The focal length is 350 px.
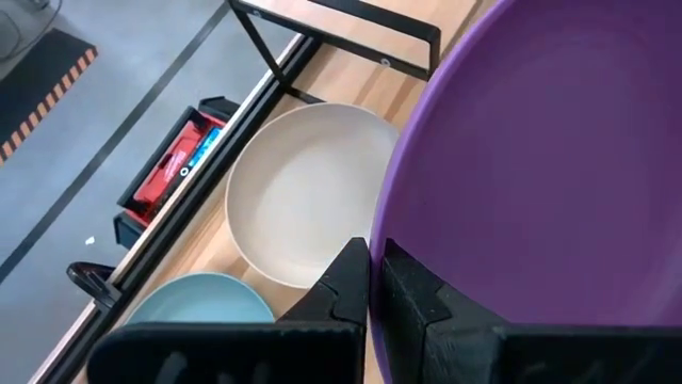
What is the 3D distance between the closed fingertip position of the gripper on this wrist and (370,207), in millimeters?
252

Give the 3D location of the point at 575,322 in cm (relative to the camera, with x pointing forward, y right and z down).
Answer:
(14.9, 10.2, 5.6)

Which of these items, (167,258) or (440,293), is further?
(167,258)

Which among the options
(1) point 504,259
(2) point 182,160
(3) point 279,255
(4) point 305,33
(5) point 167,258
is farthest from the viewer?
(2) point 182,160

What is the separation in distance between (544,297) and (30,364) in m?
1.889

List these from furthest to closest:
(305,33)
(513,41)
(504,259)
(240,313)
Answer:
(240,313)
(305,33)
(504,259)
(513,41)

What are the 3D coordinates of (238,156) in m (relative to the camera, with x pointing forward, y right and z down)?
(0.415, -0.126, -0.046)

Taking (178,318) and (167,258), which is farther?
(167,258)

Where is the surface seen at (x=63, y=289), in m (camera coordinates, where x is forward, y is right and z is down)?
(1.437, -1.178, 0.399)

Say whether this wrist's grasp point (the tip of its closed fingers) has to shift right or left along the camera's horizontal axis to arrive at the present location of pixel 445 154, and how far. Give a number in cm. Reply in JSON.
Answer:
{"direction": "right", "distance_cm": 2.3}

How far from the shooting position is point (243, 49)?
1.718m

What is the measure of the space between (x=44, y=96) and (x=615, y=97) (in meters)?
2.548

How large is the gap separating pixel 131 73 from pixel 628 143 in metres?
2.211

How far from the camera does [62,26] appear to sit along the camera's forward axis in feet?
6.993

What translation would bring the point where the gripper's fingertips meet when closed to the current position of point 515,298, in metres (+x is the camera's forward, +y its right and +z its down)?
(0.026, 0.058, 0.022)

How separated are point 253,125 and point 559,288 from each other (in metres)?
0.363

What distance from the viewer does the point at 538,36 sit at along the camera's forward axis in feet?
0.355

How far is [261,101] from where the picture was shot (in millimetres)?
419

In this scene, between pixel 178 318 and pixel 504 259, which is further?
pixel 178 318

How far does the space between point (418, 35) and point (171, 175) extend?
97.4 cm

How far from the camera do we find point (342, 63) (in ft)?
1.434

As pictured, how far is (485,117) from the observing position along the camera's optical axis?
0.368 ft

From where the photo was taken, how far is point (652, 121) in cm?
13.4

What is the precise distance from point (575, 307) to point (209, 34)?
81.17 inches

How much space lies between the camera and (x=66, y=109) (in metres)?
1.844

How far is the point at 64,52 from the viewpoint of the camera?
1996mm

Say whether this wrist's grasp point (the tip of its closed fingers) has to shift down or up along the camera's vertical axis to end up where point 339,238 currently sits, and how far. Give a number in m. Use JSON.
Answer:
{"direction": "down", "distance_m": 0.026}
